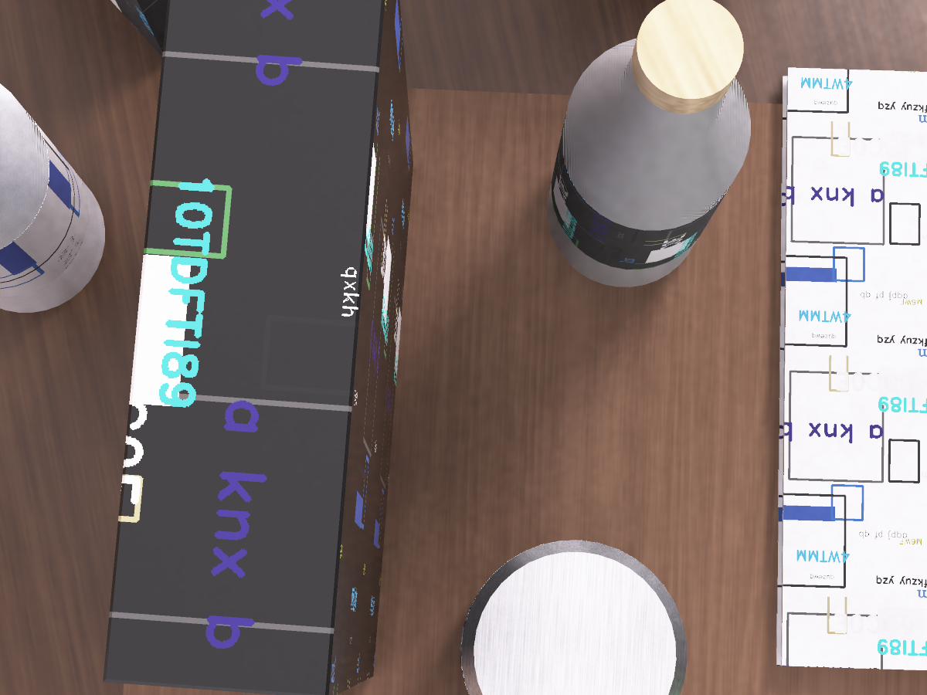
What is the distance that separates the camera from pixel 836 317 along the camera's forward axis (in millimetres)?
804

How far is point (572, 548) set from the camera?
697 mm

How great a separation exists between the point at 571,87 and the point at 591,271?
0.256 feet

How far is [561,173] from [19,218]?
182mm

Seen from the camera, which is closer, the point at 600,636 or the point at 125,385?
the point at 600,636

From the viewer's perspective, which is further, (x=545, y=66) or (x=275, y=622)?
(x=545, y=66)

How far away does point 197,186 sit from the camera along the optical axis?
1.722 feet

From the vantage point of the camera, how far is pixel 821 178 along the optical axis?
81.1 centimetres

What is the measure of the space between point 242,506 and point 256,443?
0.052ft

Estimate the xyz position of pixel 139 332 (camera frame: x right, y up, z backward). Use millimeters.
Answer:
(-79, 4, -520)

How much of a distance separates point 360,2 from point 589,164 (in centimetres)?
16.2

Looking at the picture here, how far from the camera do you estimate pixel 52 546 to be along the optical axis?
0.806 m

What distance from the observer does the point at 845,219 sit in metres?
0.809

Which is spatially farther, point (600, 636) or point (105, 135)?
point (105, 135)

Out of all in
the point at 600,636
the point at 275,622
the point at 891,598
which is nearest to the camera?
the point at 275,622

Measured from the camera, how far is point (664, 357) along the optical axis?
816 millimetres

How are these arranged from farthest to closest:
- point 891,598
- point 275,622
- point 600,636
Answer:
point 891,598 → point 600,636 → point 275,622

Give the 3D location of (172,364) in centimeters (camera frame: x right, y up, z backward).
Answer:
(-7.1, -0.4, -51.9)

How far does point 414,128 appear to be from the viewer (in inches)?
32.57

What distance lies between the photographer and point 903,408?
80.0 cm

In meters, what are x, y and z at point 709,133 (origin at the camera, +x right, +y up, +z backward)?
(0.075, 0.065, -0.648)

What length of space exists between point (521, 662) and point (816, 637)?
0.487ft

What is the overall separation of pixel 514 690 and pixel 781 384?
189 mm
